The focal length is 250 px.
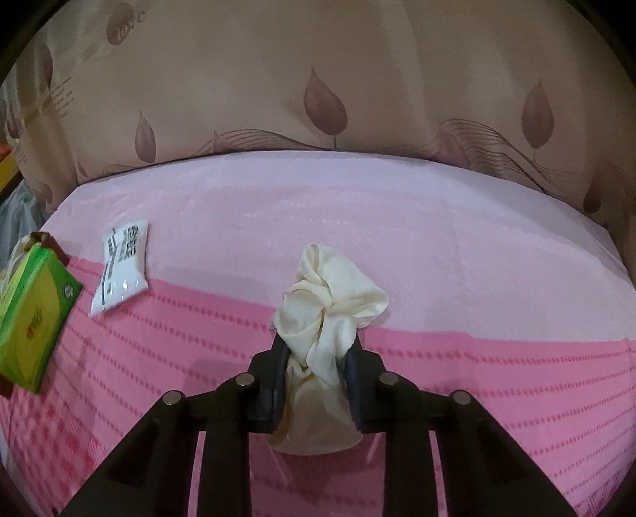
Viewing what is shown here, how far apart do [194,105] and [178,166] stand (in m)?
0.096

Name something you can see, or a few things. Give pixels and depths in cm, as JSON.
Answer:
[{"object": "cream scrunchie", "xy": [330, 306], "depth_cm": 11.0}]

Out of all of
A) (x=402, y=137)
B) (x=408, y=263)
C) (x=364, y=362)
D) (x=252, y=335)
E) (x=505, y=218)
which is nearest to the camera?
(x=364, y=362)

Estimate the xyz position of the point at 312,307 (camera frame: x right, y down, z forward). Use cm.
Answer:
(-0.2, 1.7, 10.6)

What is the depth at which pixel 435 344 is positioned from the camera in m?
0.119

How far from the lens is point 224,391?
71mm

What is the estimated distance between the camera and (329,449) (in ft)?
0.277

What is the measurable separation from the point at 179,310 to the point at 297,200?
13.1cm

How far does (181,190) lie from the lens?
0.805 feet

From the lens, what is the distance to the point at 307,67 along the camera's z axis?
0.630 feet

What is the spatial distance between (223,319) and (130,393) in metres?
0.083

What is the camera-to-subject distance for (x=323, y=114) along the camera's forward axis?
23.3 cm

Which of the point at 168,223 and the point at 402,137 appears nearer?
the point at 168,223

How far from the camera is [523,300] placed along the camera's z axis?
0.128 metres

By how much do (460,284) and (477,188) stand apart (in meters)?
0.141

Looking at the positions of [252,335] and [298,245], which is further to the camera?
[298,245]

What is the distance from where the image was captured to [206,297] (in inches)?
5.82

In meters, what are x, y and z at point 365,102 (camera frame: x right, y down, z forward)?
(0.050, -0.175, 0.209)
